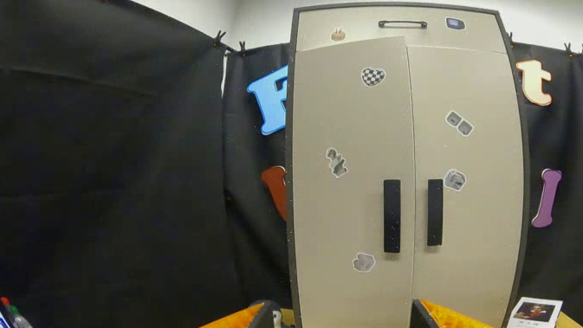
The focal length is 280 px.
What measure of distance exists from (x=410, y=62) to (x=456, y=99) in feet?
0.405

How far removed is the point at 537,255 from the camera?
75.8 cm

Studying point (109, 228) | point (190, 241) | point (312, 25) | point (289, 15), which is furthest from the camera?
point (289, 15)

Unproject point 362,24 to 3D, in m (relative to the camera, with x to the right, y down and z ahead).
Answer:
(0.148, -0.375, 0.559)

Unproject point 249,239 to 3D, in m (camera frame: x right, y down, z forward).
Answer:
(-0.204, 0.385, 1.219)

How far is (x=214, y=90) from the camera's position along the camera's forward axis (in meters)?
1.186

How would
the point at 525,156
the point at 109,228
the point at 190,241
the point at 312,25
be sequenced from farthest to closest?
the point at 190,241, the point at 109,228, the point at 312,25, the point at 525,156

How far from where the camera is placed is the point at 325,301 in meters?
0.528

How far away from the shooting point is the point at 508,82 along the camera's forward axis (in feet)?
1.412

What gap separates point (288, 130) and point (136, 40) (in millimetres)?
755

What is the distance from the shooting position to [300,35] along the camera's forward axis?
0.605m

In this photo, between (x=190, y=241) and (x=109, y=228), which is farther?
(x=190, y=241)

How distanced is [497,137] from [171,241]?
42.32 inches

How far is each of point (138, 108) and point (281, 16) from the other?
1.235 m

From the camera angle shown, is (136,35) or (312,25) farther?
(136,35)

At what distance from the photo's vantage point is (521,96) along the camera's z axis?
41.5cm

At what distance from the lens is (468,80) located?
45.3cm

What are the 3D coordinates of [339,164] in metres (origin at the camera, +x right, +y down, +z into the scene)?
(0.090, 0.002, 0.522)

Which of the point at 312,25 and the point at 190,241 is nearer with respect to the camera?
the point at 312,25

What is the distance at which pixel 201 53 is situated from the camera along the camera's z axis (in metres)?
1.097

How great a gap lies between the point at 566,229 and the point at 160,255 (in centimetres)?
167.1

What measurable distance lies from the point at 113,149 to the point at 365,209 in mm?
803

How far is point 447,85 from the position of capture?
0.463 metres
